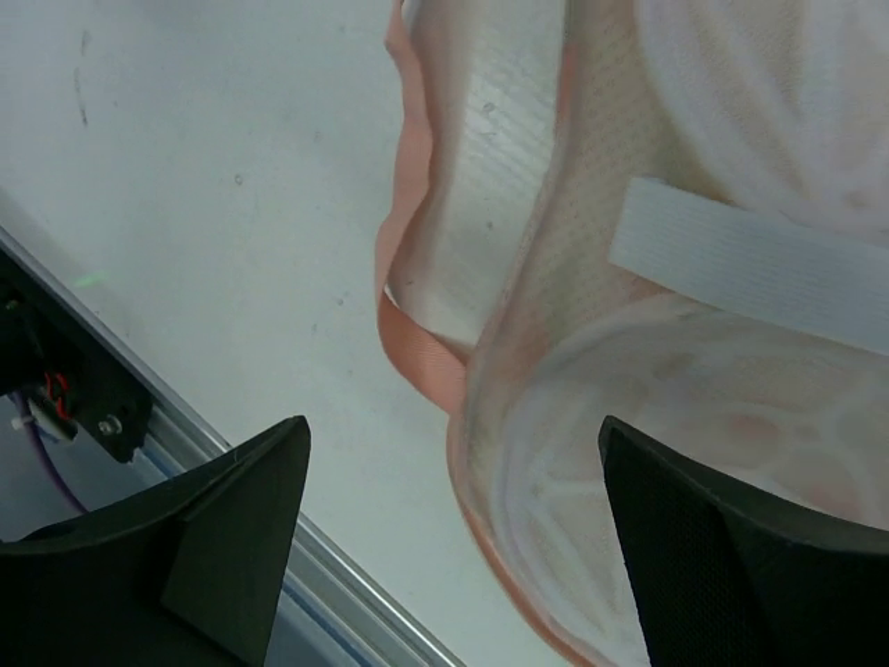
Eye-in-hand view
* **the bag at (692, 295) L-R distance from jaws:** Right by 6 centimetres.
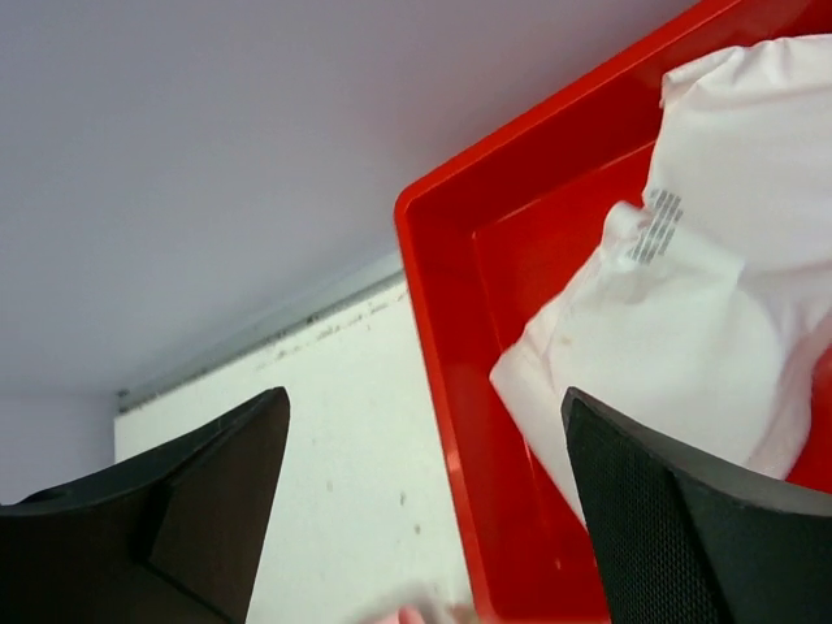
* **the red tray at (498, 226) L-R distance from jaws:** Right by 6 centimetres.
